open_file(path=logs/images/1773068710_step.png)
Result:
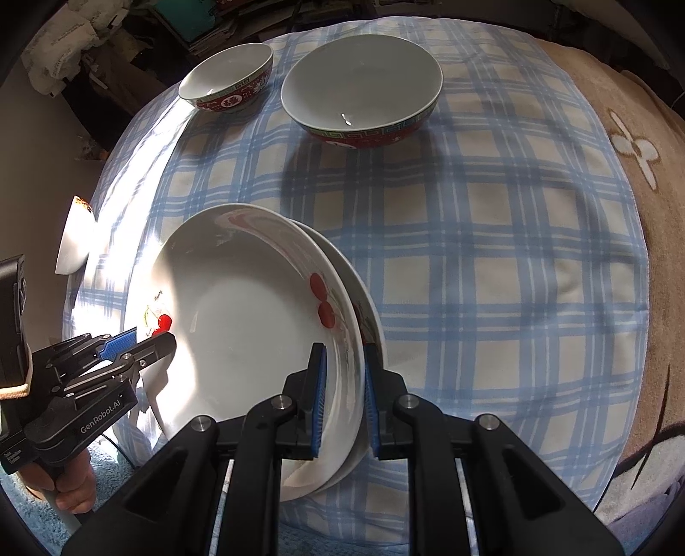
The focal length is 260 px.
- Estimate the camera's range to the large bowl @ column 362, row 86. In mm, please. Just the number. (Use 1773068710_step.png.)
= 163
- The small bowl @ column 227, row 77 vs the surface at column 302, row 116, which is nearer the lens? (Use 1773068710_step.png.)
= surface at column 302, row 116
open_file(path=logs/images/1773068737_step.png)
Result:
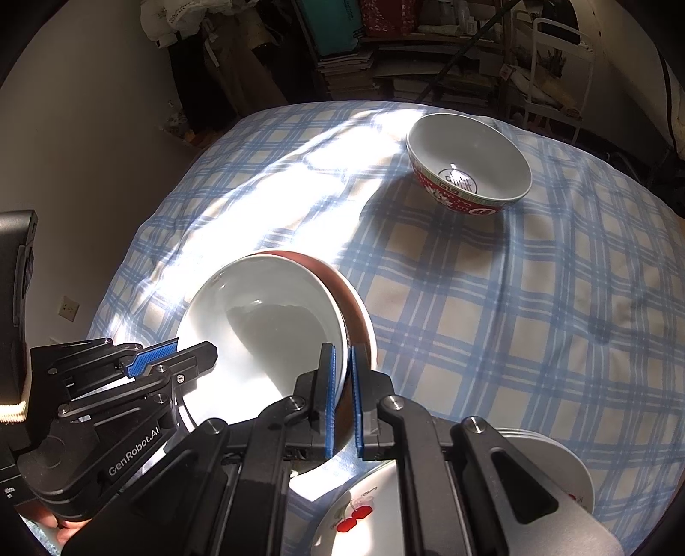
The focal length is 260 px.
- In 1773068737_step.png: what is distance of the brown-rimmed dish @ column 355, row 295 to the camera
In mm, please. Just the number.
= 131
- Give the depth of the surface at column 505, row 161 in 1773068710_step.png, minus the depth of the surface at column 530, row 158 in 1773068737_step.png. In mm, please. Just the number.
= -72
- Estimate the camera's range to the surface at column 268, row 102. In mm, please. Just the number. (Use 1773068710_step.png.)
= 221
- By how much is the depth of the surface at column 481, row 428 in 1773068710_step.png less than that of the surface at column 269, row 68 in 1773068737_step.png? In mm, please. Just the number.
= 654
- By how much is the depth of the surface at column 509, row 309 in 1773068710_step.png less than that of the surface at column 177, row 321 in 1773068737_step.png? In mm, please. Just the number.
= 93
